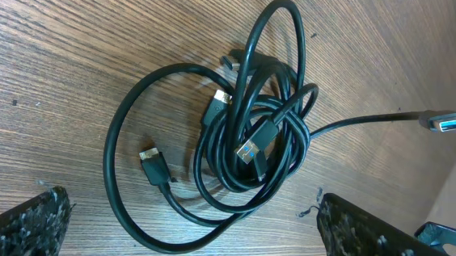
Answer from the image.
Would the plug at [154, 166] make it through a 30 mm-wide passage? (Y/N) Y
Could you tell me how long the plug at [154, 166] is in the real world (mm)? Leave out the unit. 25
